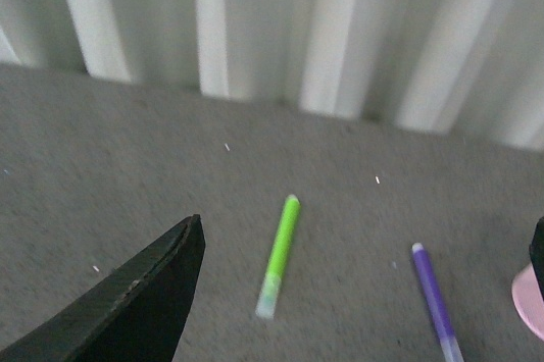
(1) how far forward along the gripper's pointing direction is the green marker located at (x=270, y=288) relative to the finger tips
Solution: 18.5 centimeters
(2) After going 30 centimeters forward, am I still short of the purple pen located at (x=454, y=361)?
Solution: no
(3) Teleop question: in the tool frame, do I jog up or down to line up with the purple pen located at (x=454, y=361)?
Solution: down
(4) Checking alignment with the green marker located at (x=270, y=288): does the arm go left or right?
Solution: left
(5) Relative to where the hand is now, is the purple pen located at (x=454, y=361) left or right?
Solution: right
